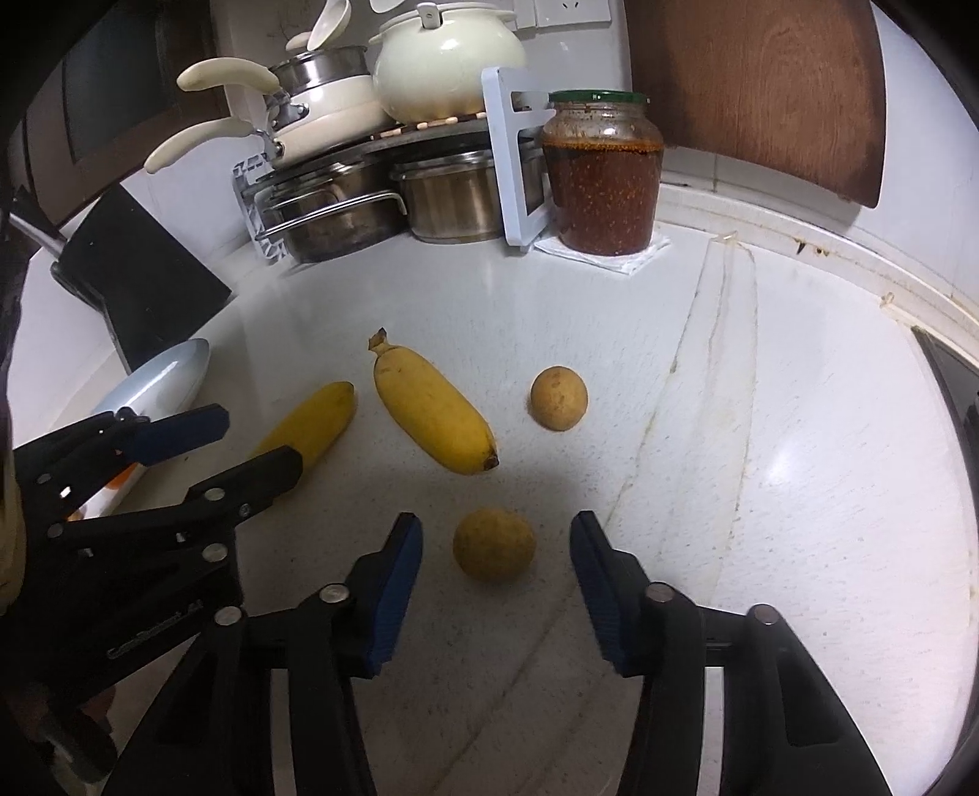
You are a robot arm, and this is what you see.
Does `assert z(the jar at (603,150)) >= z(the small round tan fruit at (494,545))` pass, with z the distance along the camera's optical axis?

yes

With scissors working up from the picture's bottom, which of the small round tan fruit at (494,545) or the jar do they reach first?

the small round tan fruit

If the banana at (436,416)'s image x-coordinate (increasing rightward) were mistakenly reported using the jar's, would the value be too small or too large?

too large

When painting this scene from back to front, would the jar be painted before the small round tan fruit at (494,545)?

yes

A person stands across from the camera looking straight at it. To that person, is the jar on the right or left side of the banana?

left

